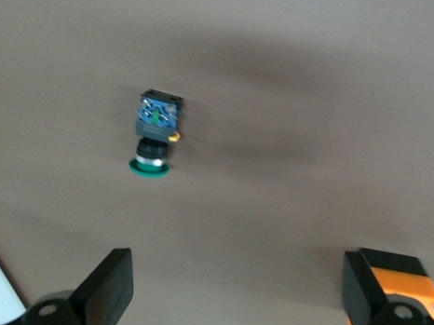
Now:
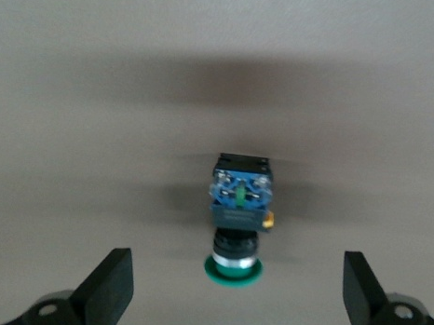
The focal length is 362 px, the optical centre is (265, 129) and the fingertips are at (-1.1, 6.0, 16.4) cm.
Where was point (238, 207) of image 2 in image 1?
[153, 124]
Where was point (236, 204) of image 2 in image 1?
[152, 121]
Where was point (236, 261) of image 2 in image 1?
[149, 160]
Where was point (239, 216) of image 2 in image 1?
[153, 130]
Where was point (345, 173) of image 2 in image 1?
[240, 117]
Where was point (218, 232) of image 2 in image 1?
[140, 140]
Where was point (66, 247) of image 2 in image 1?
[32, 137]
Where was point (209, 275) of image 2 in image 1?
[130, 167]
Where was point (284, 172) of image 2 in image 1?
[192, 109]
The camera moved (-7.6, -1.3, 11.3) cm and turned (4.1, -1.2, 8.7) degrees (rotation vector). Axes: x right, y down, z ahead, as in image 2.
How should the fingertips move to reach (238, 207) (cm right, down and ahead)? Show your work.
Same point in image 1: (153, 124)
Lens distortion: small
With the camera's turn undone = (153, 124) rotated by (-4.1, 1.2, -8.7) degrees = (163, 166)
Parallax in x = 163 - 238 = -75 px
Pixels from centre = 163 - 265 = -102 px
Depth = (focal length * move right - pixels from centre * move ahead) / parallax = (362 * (-7.6) - (-102) * 11.3) / (-75) = (-2751.2 - (-1152.6)) / (-75) = -1598.6 / (-75) = 21.3 cm
Right of the camera = (x - centre x) * depth / focal length = (238 - 265) * 21.3 / 362 = -1.6 cm
Down from the camera = (y - centre y) * depth / focal length = (207 - 129) * 21.3 / 362 = 4.6 cm
From the fingertips = (right, down, depth) - fingertips = (-1.6, 4.6, 21.3) - (-1.1, 6.0, 16.4) = (-0.5, -1.4, 4.9) cm
Would the fingertips close on that exact spot? no
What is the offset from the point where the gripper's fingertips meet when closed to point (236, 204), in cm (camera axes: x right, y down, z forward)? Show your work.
Same point in image 1: (152, 121)
Lens distortion: small
With the camera's turn undone = (152, 121) rotated by (-4.1, 1.2, -8.7) degrees = (162, 163)
Parallax in x = 162 - 236 = -74 px
Pixels from centre = 162 - 265 = -103 px
Depth = (focal length * move right - pixels from centre * move ahead) / parallax = (362 * (-7.6) - (-103) * 11.3) / (-74) = (-2751.2 - (-1163.9)) / (-74) = -1587.3 / (-74) = 21.4 cm
Right of the camera = (x - centre x) * depth / focal length = (236 - 265) * 21.4 / 362 = -1.7 cm
Down from the camera = (y - centre y) * depth / focal length = (204 - 129) * 21.4 / 362 = 4.4 cm
From the fingertips = (right, down, depth) - fingertips = (-1.7, 4.4, 21.4) - (-1.1, 6.0, 16.4) = (-0.6, -1.6, 5.0) cm
Would the fingertips close on that exact spot? no
